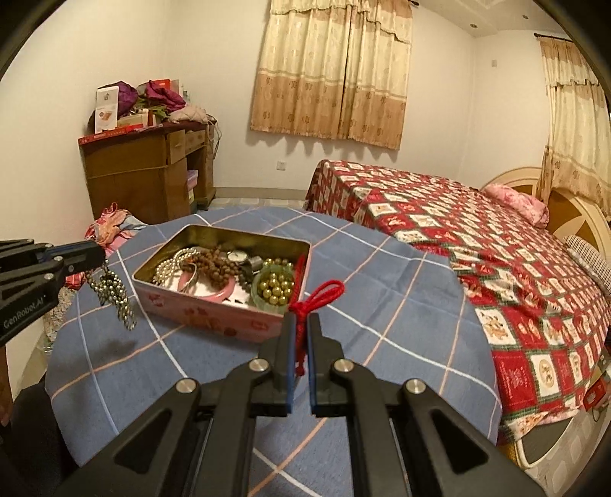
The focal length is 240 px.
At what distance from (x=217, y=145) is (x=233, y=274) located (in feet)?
6.990

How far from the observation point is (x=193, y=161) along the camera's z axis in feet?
5.488

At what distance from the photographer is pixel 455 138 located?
6.757ft

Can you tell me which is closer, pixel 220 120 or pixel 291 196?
pixel 220 120

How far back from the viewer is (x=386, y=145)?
6.885ft

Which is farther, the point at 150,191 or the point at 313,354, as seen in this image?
the point at 150,191

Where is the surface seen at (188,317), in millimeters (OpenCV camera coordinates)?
(-122, 63, 234)

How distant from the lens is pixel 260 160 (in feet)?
7.072

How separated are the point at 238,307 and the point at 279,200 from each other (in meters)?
2.221

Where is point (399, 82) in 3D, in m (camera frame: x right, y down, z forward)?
(1.022, -1.807, 1.688)

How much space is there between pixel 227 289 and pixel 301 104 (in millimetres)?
2122

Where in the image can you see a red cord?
(319, 293)

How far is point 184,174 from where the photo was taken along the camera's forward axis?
1.261m

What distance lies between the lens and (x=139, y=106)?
3.182ft

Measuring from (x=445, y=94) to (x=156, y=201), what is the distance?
9.815 ft

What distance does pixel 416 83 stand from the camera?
1725 millimetres

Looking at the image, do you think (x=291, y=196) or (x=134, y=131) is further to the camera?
(x=291, y=196)

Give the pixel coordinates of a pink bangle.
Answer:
(214, 293)

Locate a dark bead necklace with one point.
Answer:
(115,296)

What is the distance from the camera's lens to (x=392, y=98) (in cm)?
179.7
